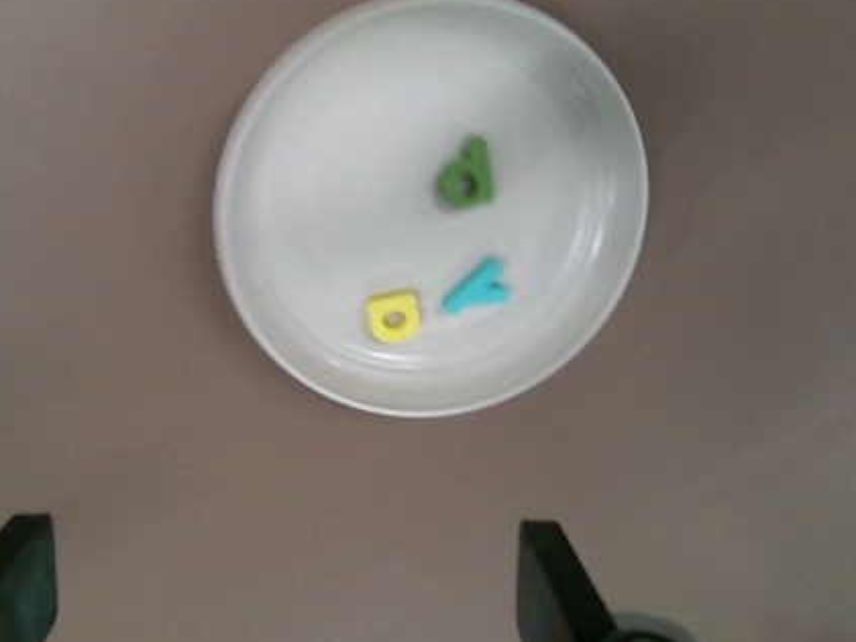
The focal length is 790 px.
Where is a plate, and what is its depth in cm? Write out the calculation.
Location: (433, 190)
Edges: (275, 359), (586, 47)
Span in pixels = sqrt((586 - 275)^2 + (359 - 47)^2) = 441 px
Actual span ≈ 19.7 cm
Depth = focal length * actual span / span in pixels = 790 * 19.7 / 441 = 35.3 cm
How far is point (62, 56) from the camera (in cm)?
34.1
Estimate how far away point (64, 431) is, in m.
0.399
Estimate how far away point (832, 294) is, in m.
0.419
